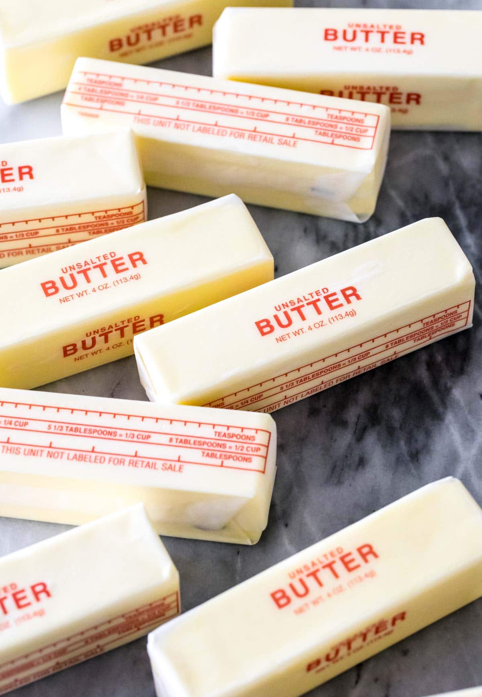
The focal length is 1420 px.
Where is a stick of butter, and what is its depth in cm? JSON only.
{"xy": [315, 324], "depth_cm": 47.7}
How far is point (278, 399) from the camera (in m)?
0.490
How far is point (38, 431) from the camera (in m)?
0.459
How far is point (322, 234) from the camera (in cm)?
53.1
